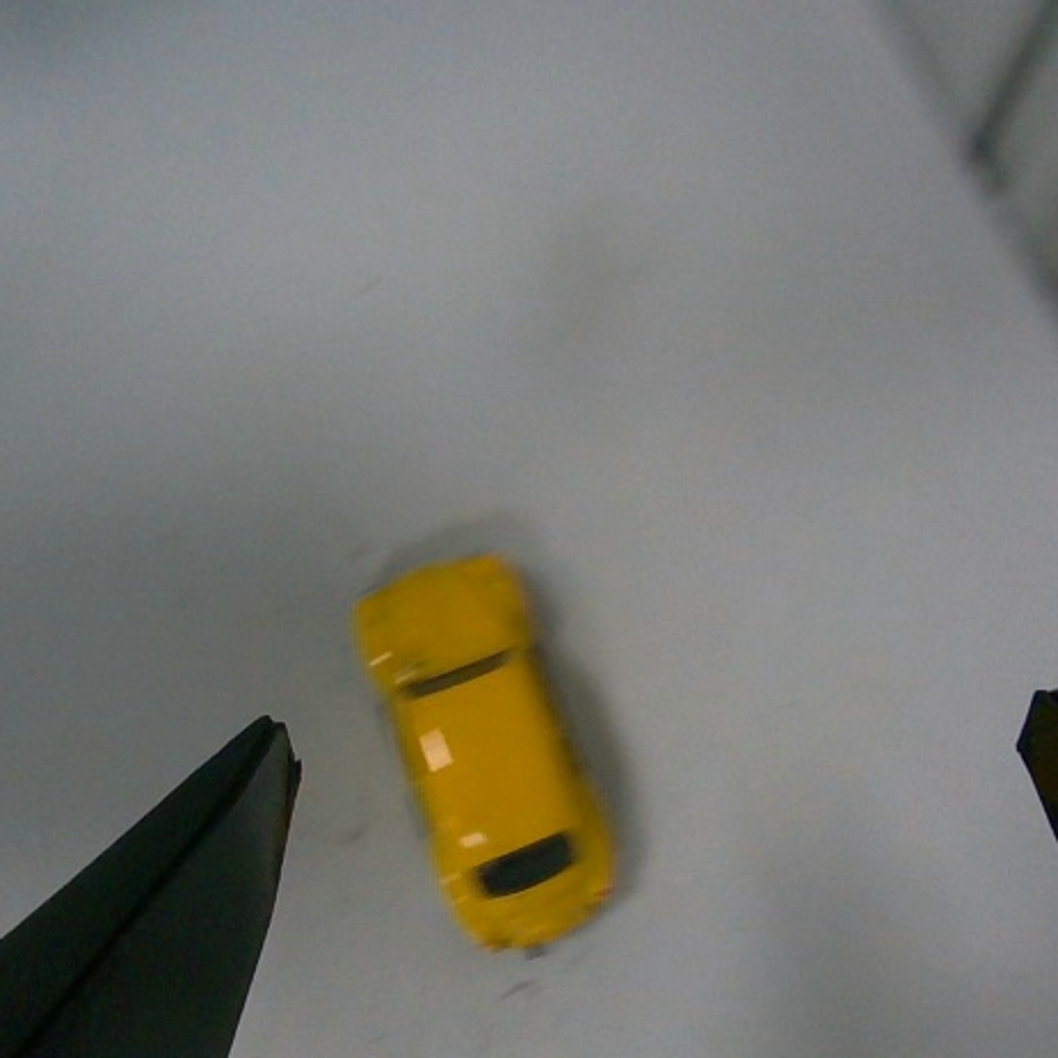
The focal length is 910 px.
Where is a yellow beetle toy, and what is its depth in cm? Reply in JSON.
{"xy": [483, 750], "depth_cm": 24.4}
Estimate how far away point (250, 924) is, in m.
0.089
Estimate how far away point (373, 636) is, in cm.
25.5
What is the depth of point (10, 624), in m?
0.266
